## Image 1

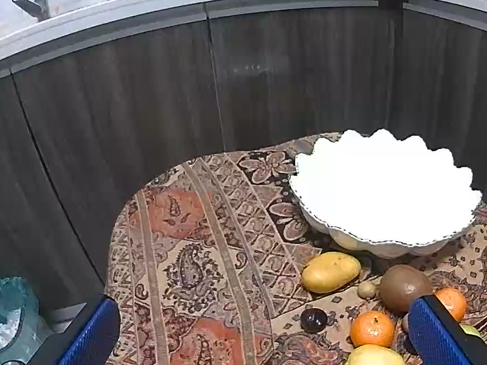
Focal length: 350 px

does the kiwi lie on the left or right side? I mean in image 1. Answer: right
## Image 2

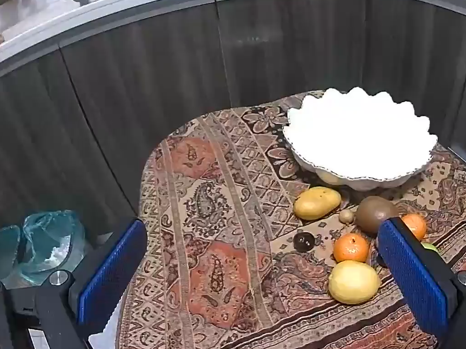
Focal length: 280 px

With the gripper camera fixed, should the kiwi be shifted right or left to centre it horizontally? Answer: left
